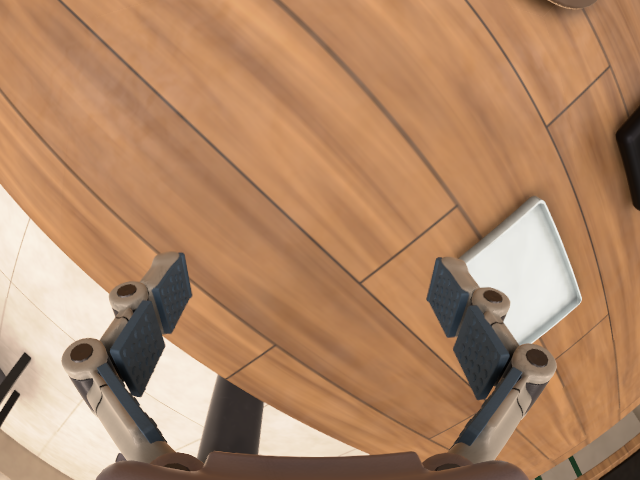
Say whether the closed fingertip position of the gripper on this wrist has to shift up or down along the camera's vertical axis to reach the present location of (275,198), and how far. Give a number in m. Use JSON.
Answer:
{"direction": "up", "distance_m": 0.054}

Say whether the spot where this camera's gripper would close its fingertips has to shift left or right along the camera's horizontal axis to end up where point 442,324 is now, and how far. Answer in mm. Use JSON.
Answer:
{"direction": "right", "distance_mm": 54}

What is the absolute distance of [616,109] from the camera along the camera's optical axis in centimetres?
25.3

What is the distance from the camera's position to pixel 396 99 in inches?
10.30

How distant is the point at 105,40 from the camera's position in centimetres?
22.2

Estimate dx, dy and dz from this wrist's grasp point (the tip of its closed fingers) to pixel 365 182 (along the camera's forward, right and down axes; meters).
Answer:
(0.156, 0.045, -0.068)

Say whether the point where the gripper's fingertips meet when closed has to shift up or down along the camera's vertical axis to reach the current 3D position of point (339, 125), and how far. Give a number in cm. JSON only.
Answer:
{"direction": "up", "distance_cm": 11.4}

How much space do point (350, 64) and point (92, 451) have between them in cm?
369.4

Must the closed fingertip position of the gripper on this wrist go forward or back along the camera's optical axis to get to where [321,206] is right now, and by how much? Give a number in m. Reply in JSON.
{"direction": "forward", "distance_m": 0.166}

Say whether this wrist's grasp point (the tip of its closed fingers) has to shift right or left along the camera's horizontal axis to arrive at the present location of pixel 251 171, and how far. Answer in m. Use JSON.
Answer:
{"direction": "left", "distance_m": 0.057}

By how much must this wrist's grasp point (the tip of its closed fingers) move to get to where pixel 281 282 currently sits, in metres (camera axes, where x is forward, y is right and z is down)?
(0.202, -0.036, 0.029)

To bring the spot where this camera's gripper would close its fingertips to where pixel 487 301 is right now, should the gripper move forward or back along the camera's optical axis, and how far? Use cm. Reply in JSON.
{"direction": "back", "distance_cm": 3.4}

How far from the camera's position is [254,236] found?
1.039 ft

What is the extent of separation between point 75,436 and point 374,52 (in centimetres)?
356.3

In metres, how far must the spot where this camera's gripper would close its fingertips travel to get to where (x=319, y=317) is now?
0.23

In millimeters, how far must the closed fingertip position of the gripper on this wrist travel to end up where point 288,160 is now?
170

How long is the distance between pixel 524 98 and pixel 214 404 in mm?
704

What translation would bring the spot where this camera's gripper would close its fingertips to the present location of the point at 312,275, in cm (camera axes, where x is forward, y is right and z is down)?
(19.9, -0.4, 2.1)

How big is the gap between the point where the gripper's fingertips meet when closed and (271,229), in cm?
18.2

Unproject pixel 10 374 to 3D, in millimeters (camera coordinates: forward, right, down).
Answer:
(1378, -2066, 898)
